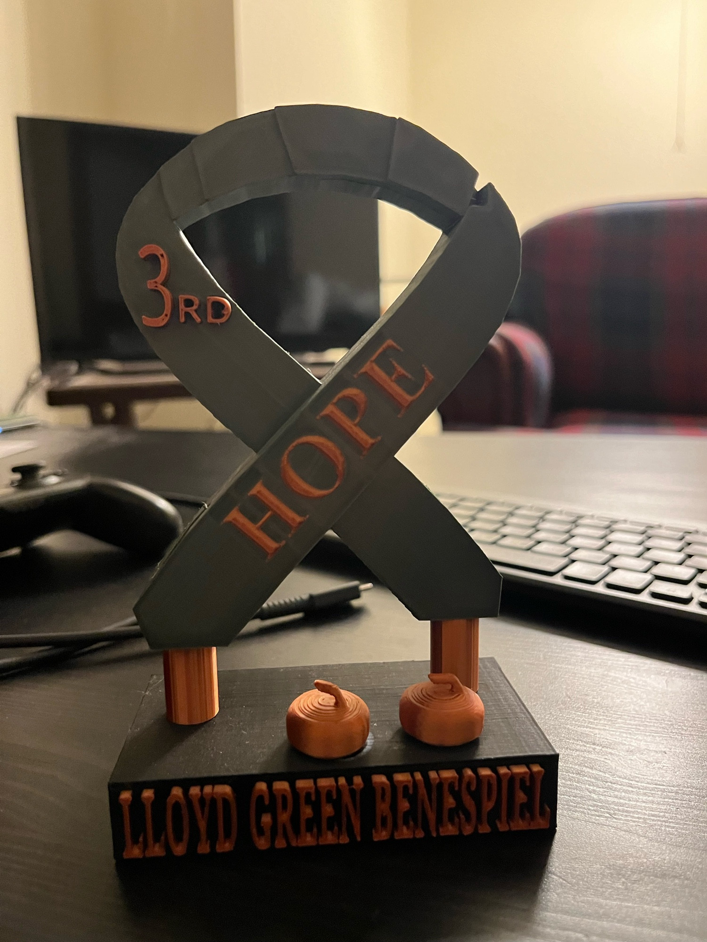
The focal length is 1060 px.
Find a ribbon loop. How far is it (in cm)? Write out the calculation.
Location: (354, 395)
Opposite edges: (226, 640), (339, 109)
Span in pixels = √((339 − 226)² + (640 − 109)²) = 543 px
Physical span ≈ 15.3 cm
Distance from the camera = focal length × physical span / span in pixels = 1060 × 15.3 / 543 = 29.9 cm
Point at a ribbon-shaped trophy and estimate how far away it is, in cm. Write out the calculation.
Location: (313, 500)
Opposite edges: (313, 104), (330, 839)
Span in pixels = √((330 − 313)² + (839 − 104)²) = 735 px
Physical span ≈ 20.6 cm
Distance from the camera = focal length × physical span / span in pixels = 1060 × 20.6 / 735 = 29.7 cm
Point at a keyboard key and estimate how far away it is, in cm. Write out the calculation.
Location: (525, 559)
Opposite edges: (483, 551), (563, 567)
Span in pixels = √((563 − 483)² + (567 − 551)²) = 82 px
Physical span ≈ 3.5 cm
Distance from the camera = focal length × physical span / span in pixels = 1060 × 3.5 / 82 = 45.2 cm
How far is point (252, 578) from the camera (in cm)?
30.0
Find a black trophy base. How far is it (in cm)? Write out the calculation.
Location: (312, 793)
Opposite edges: (108, 785), (557, 759)
Span in pixels = √((557 − 108)² + (785 − 759)²) = 450 px
Physical span ≈ 11.9 cm
Distance from the camera = focal length × physical span / span in pixels = 1060 × 11.9 / 450 = 28.0 cm
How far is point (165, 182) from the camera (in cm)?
28.9
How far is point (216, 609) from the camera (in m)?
0.30
